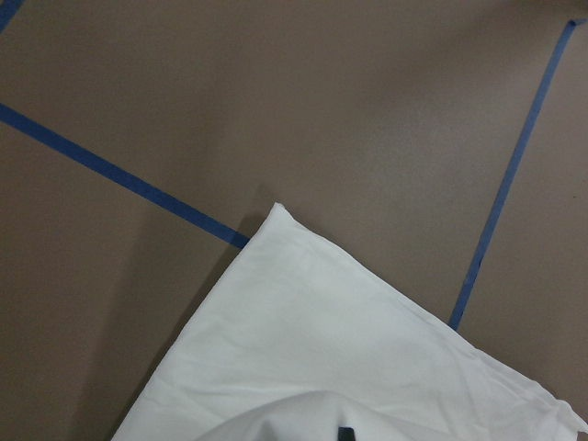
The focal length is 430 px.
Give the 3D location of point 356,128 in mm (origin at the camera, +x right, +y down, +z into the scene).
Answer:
(49, -76, 343)

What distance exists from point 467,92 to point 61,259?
13.70 inches

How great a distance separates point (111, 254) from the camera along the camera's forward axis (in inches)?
11.25

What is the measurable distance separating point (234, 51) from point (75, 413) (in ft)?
0.893

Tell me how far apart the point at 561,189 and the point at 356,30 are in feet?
0.783

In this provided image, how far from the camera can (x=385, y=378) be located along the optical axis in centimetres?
32.8

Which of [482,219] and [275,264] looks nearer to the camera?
[275,264]

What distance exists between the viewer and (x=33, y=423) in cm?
26.5

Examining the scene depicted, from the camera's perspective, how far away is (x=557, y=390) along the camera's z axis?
1.223ft

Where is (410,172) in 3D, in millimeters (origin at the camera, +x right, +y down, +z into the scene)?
(96, -42, 353)

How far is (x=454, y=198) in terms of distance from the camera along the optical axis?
363mm

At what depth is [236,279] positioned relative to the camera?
305 millimetres

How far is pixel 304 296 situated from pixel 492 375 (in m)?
0.177

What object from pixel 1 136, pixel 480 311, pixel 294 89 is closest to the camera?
pixel 1 136

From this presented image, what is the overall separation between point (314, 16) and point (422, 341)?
0.274 meters

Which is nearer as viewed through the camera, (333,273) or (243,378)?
(243,378)

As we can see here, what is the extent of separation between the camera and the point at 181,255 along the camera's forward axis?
29.8 cm

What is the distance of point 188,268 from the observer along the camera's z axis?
298mm

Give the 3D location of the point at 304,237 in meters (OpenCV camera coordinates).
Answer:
(0.008, 0.011, 0.321)

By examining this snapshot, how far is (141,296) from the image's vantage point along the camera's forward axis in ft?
0.946

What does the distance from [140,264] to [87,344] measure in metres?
0.060

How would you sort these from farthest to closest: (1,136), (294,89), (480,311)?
(480,311), (294,89), (1,136)

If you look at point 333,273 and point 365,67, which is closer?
point 333,273
